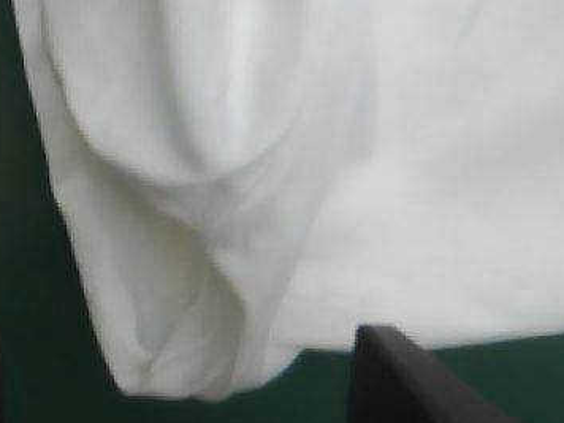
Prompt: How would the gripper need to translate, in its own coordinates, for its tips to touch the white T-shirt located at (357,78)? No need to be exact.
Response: right 2 inches, up 1 inch and forward 3 inches

